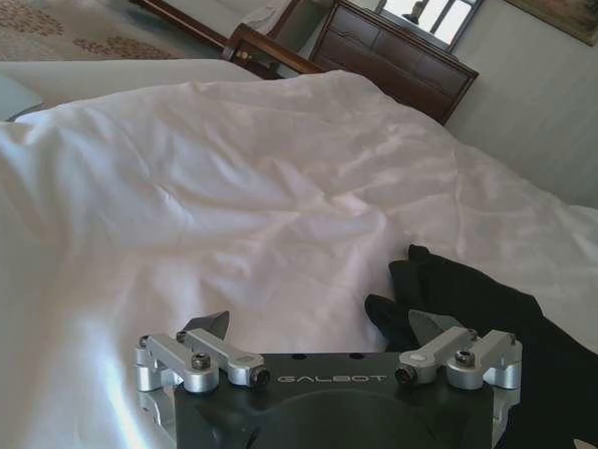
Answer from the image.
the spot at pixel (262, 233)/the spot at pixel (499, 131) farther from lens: the spot at pixel (499, 131)
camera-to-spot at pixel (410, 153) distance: 3 ft
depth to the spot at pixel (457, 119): 11 ft
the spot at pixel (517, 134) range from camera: 10 ft
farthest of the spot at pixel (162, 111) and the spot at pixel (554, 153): the spot at pixel (554, 153)
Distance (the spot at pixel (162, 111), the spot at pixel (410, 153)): 2 ft
